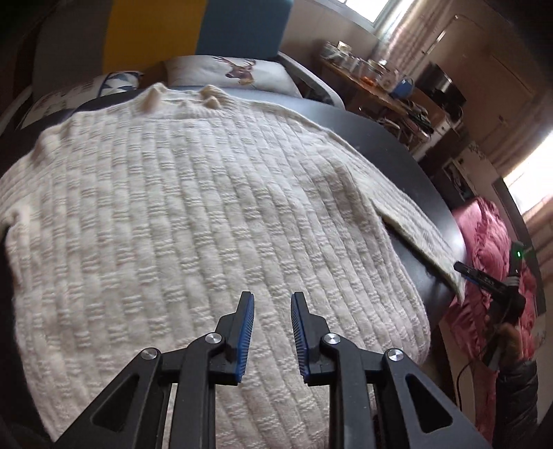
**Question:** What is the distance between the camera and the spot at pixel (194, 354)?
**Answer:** 6.6 centimeters

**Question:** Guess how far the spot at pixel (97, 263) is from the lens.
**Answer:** 13.4 centimeters

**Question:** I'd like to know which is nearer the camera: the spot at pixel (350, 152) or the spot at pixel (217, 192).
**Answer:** the spot at pixel (217, 192)

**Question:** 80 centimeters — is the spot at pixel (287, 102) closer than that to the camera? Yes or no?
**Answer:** yes

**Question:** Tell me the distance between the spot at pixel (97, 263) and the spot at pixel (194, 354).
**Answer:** 13.8 centimeters

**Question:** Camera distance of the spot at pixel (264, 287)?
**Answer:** 17.6 centimeters

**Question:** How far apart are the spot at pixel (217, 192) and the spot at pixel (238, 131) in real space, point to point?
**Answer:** 12.3 centimeters

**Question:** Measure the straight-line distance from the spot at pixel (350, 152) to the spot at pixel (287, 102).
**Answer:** 18.6 centimeters

